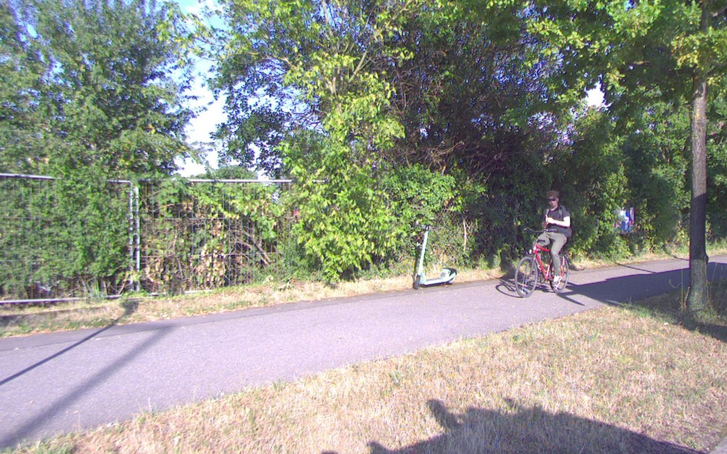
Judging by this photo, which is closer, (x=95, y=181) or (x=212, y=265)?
(x=95, y=181)

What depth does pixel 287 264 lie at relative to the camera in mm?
9498

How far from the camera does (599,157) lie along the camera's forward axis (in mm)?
13564

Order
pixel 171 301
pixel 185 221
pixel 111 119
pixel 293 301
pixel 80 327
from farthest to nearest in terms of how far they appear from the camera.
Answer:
pixel 185 221 > pixel 111 119 > pixel 293 301 > pixel 171 301 > pixel 80 327

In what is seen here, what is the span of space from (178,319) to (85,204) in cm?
303

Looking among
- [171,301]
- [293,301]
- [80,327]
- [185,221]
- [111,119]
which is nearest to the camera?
[80,327]

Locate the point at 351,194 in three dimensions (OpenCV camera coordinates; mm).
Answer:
(-183, -544, 9167)

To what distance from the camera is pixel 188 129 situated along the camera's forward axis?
1025 cm

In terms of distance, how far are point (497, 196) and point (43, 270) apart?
9416mm

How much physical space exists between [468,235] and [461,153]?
6.87ft

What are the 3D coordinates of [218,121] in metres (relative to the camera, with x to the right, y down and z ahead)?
(-3.24, -2.29, 12.12)

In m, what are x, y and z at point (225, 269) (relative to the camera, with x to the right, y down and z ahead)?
(-2.35, 0.70, 9.25)

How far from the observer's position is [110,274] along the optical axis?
9943 mm

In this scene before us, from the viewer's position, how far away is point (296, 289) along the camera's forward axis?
8.54 m

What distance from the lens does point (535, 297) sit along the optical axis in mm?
8899

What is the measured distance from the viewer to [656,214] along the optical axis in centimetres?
1855

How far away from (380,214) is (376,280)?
1417 mm

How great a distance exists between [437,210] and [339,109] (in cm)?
522

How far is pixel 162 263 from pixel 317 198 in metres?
2.87

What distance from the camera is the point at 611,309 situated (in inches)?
309

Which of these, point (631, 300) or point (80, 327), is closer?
point (80, 327)

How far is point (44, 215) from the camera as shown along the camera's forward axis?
26.6 feet

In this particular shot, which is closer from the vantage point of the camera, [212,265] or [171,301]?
[171,301]
